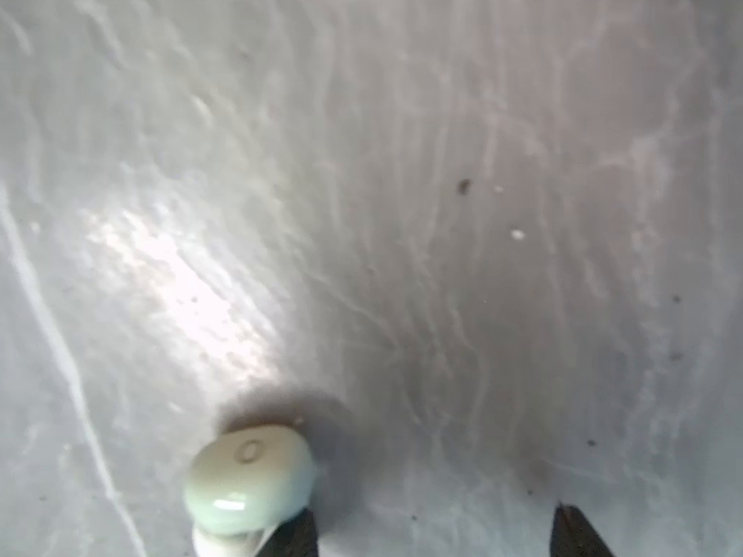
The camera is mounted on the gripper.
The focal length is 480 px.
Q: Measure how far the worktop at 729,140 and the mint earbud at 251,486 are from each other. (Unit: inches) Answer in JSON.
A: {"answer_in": 3.8}
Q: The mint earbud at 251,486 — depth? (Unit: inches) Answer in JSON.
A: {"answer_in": 3.3}
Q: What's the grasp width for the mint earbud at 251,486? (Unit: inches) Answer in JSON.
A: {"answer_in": 0.7}
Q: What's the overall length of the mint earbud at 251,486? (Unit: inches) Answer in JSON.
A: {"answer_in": 1.0}
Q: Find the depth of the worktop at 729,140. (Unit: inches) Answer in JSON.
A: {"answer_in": 3.1}
